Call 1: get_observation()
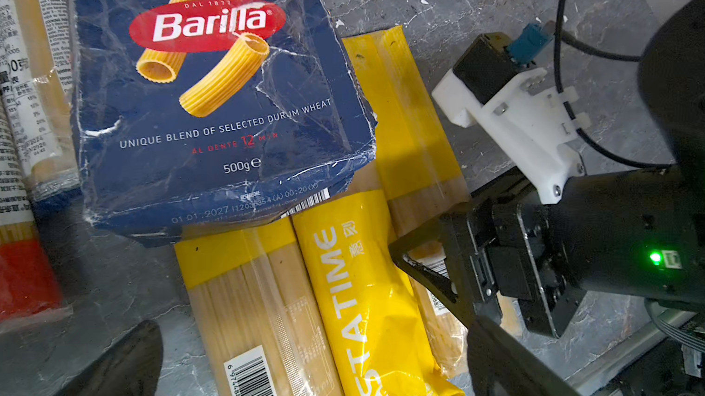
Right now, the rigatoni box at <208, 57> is 14.7 cm from the gripper tips.
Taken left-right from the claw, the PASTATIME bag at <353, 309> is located 2.6 cm right.
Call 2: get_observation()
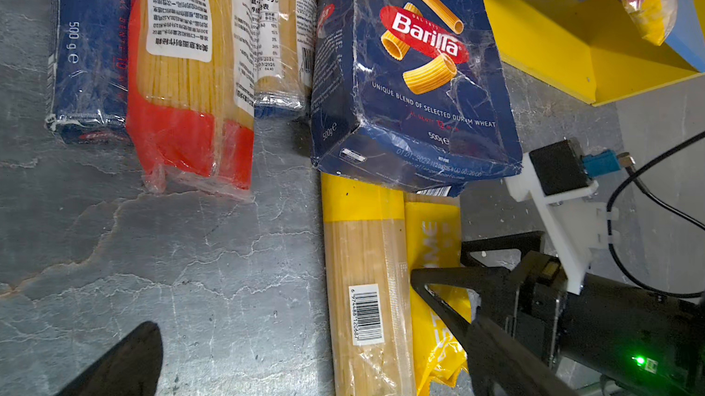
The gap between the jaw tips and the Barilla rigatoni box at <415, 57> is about 20.3 cm.
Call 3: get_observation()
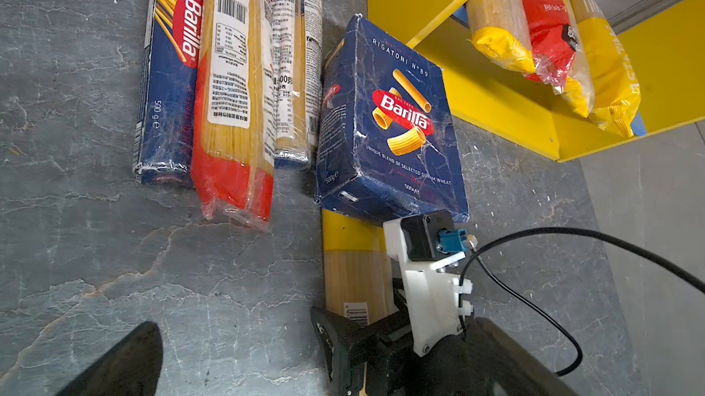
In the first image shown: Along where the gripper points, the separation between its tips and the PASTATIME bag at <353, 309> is 7.9 cm.
